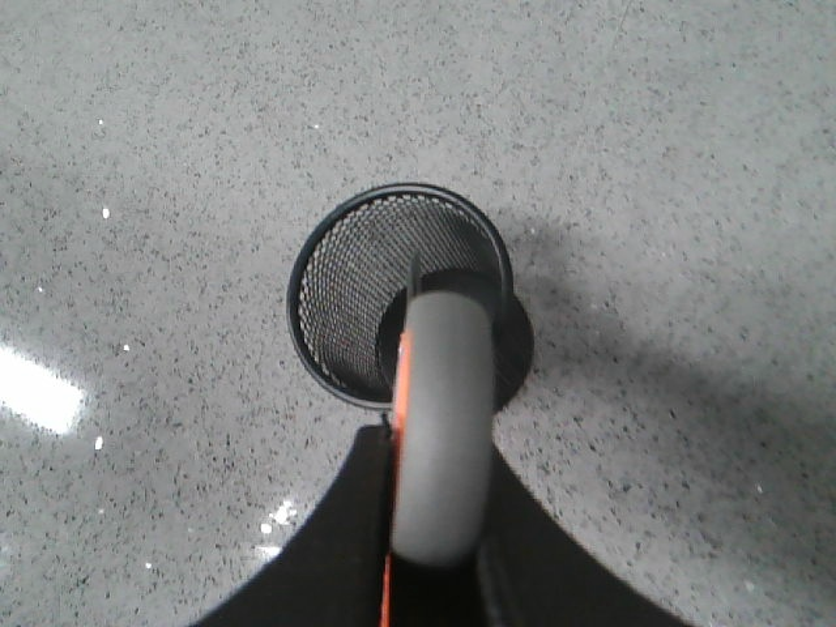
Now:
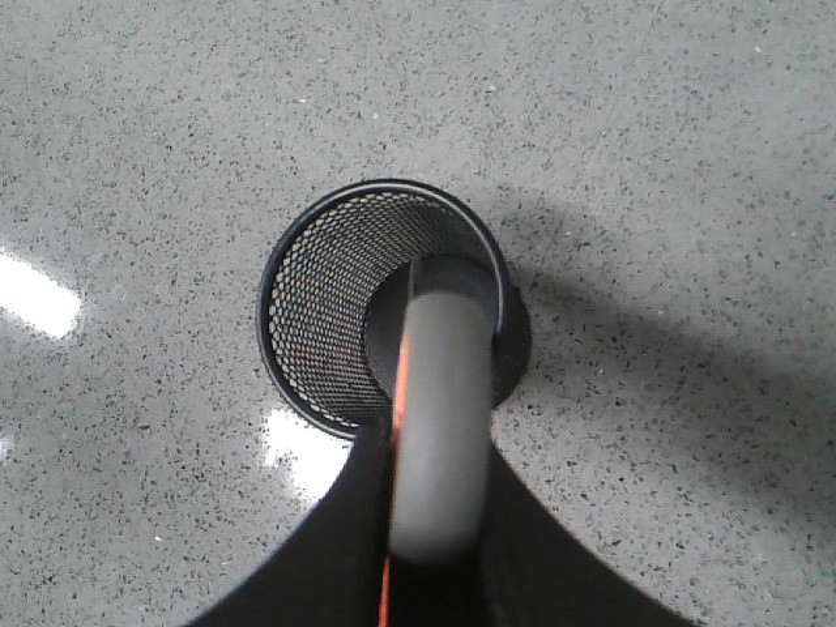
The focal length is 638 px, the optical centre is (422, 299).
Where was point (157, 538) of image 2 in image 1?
[190, 529]
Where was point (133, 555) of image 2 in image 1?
[167, 549]
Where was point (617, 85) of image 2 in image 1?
[589, 91]
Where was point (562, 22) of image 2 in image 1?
[539, 45]
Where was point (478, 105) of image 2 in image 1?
[471, 116]
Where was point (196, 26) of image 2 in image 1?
[220, 72]
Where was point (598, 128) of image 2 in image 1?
[577, 127]
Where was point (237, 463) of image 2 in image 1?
[266, 449]
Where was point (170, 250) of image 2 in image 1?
[199, 262]
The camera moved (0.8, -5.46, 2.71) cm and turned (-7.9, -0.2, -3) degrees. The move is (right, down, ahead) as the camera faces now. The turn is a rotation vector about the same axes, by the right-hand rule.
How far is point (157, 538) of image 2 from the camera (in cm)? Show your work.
Same point in image 1: (190, 529)
Lens distortion: small
Without the rotation = (190, 529) rotated by (7.9, 0.2, 3) degrees = (192, 422)
Disparity in y = 422 − 538 = -116 px
Pixels from centre = 422 − 299 = 123 px
Depth = (focal length × move down − pixels from centre × move ahead) / disparity = (638 × (-5.46) − 123 × 2.71) / (-116) = (-3483.48 − 333.33) / (-116) = -3816.81 / (-116) = 32.9 cm
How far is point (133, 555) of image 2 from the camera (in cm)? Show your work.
Same point in image 1: (167, 549)
Lens distortion: small
Without the rotation = (167, 549) rotated by (7.9, 0.2, 3) degrees = (170, 439)
Disparity in y = 439 − 555 = -116 px
Pixels from centre = 439 − 299 = 140 px
Depth = (focal length × move down − pixels from centre × move ahead) / disparity = (638 × (-5.46) − 140 × 2.71) / (-116) = (-3483.48 − 379.4) / (-116) = -3862.88 / (-116) = 33.3 cm
